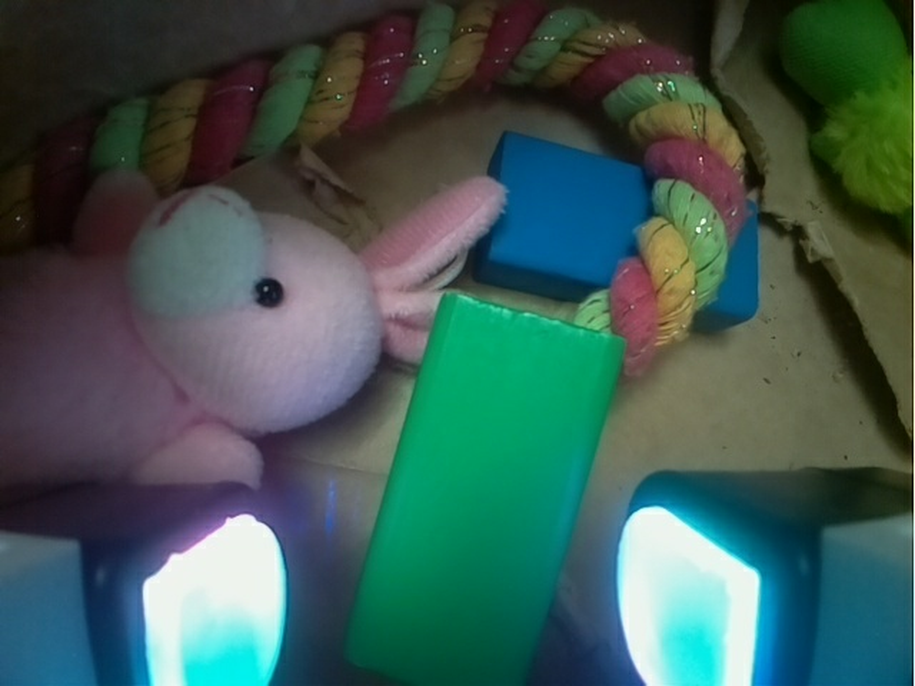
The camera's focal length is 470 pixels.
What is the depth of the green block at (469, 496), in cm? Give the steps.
Physical size: about 3.0 cm
Endpoints: (390, 474), (573, 527)
Apparent size = sqrt((573 - 390)^2 + (527 - 474)^2) = 191 px
Distance from the camera = focal length * physical size / apparent size = 470 * 3.0 / 191 = 7.4 cm
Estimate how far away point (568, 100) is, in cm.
12.1
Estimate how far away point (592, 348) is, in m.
0.075
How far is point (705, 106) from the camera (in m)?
0.090
